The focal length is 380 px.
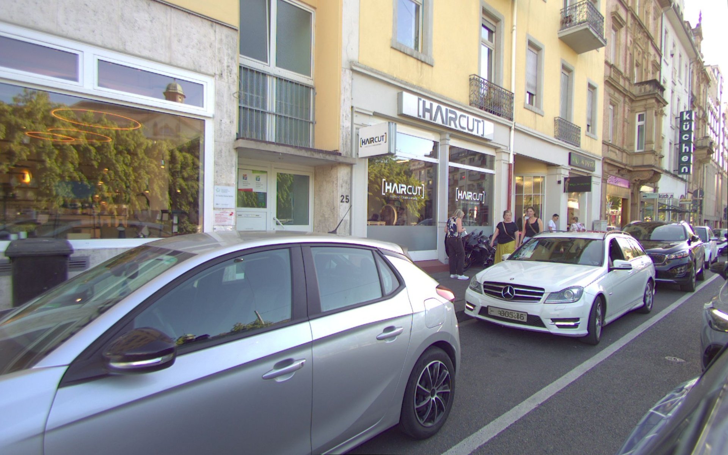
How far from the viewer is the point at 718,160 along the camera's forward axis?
146ft

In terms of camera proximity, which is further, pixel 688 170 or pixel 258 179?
pixel 688 170

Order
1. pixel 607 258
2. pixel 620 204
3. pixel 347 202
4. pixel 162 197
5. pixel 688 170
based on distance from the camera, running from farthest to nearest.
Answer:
pixel 688 170, pixel 620 204, pixel 162 197, pixel 347 202, pixel 607 258

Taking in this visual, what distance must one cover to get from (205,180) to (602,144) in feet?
61.2

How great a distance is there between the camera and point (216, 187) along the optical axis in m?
6.08

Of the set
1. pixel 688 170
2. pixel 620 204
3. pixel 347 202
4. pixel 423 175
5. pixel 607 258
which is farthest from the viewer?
pixel 688 170

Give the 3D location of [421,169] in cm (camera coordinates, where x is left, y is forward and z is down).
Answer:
(-170, 1023, -140)

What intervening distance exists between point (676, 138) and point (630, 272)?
31.5 metres

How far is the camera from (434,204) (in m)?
10.4

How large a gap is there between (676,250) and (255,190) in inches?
375

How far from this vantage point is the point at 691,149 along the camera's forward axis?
28839 mm

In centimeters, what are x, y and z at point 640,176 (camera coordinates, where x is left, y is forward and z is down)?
(-1569, 2098, -249)

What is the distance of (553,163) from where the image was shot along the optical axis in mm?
15378

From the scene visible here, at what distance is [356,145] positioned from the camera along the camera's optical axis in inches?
316

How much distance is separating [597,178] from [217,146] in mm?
17694

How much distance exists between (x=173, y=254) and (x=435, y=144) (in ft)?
30.2

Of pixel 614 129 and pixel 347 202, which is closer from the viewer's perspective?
pixel 347 202

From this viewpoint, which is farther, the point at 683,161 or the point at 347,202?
the point at 683,161

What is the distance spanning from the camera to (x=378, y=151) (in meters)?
7.50

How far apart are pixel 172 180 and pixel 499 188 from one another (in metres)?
9.42

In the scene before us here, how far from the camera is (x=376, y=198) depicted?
15.5 m

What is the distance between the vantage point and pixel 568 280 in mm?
4866

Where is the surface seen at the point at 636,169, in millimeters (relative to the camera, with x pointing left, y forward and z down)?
(-15556, 21089, -2887)
